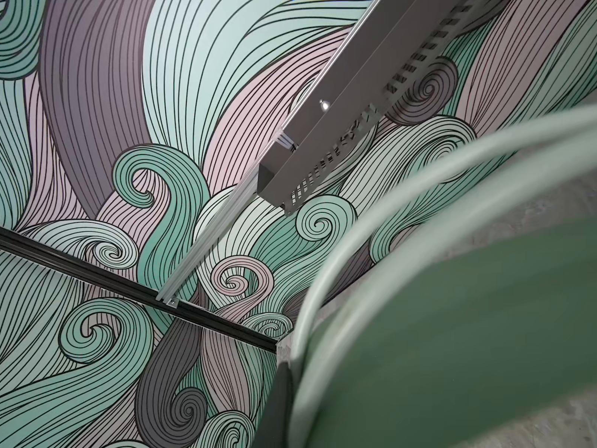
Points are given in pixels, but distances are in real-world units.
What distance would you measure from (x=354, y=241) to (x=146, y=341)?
73.6 centimetres

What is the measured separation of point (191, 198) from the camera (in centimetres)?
54.8

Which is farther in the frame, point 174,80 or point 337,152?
point 174,80

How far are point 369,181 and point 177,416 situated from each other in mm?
670

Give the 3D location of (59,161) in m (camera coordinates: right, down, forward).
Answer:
(-0.463, -0.112, 0.480)

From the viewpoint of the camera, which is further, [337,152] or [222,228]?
[222,228]

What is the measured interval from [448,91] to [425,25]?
24.0 centimetres

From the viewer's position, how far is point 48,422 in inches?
17.14

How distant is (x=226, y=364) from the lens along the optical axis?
72.8 cm

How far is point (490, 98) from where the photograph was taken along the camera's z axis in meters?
0.480

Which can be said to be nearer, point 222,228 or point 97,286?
point 222,228

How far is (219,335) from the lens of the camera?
2.528 ft

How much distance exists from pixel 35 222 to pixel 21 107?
0.244m

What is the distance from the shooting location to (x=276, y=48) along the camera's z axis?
41.0 cm

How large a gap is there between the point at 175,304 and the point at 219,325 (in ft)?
0.488

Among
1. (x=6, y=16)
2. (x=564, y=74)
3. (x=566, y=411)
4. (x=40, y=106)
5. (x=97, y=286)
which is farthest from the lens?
(x=97, y=286)

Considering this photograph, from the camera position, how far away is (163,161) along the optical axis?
0.497m

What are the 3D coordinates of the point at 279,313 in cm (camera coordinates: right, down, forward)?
(-6.2, 26.8, 79.4)

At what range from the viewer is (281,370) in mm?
81

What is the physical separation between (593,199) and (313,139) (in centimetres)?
43.7

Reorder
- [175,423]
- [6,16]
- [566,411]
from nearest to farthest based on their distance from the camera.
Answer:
[566,411] → [6,16] → [175,423]

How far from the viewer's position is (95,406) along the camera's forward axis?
0.488 meters

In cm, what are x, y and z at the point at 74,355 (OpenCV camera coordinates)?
(-47.3, 25.8, 51.4)
